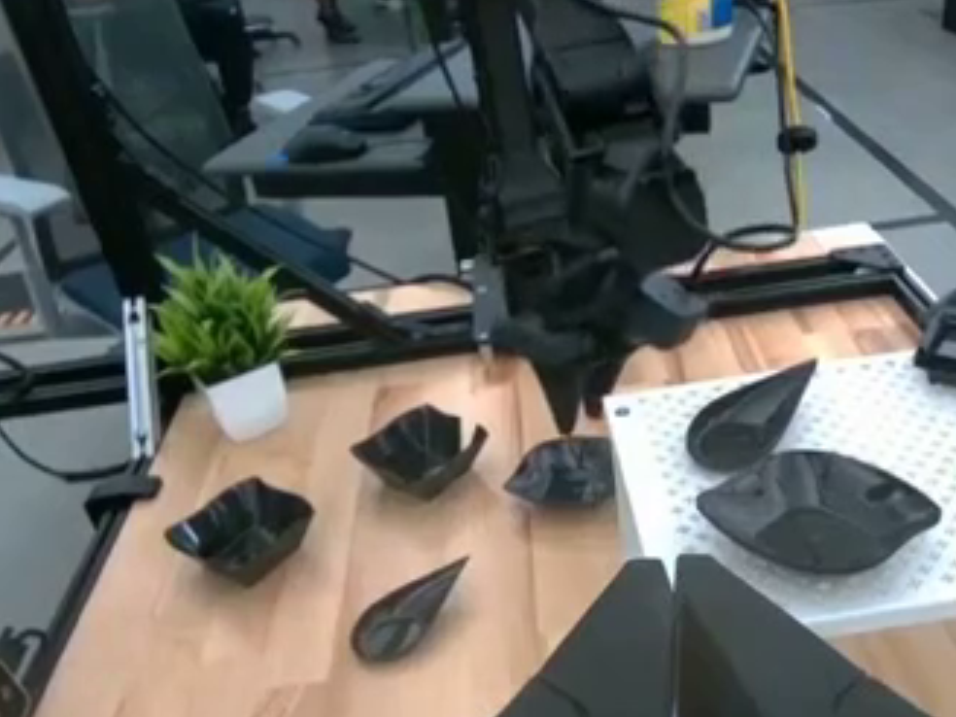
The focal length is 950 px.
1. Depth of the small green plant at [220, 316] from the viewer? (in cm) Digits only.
78.6
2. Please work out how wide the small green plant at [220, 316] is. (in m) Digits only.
0.103
